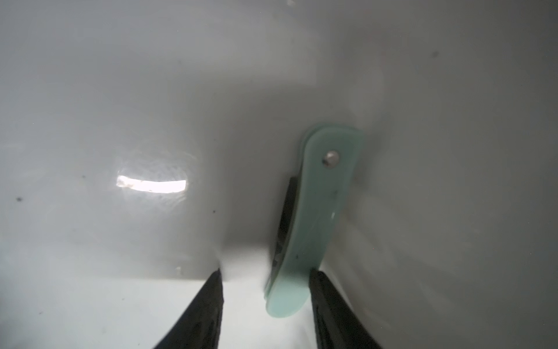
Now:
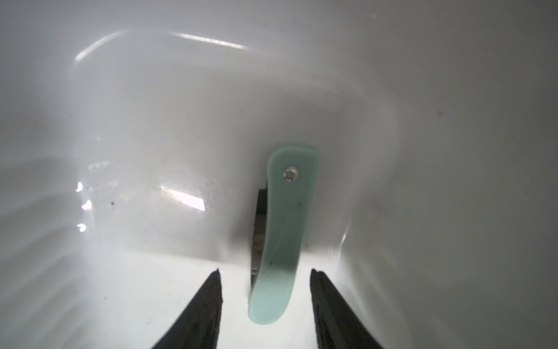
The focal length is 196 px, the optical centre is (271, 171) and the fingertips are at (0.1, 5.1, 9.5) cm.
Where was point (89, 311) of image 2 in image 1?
[20, 330]
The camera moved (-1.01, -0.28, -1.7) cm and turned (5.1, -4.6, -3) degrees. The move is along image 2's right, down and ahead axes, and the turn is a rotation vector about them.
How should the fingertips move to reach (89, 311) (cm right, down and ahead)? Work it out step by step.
Same point in image 1: (20, 330)
Lens distortion: small
With the camera's turn undone = (20, 330) rotated by (-5.1, 4.6, 3) degrees = (34, 330)
Shift in x = 34 - 89 = -55 px
Pixels from centre = 34 - 271 = -237 px
Depth = (focal length * move right - pixels from centre * move ahead) / shift = (196 * (-1.01) - (-237) * (-1.7)) / (-55) = (-197.96 - 402.9) / (-55) = -600.86 / (-55) = 10.9 cm
Right of the camera ~ -10.1 cm
Down from the camera ~ 7.3 cm
From the fingertips = (right, down, depth) - fingertips = (-10.1, 7.3, 10.9) - (0.1, 5.1, 9.5) = (-10.2, 2.2, 1.4) cm
Between the fingers? no
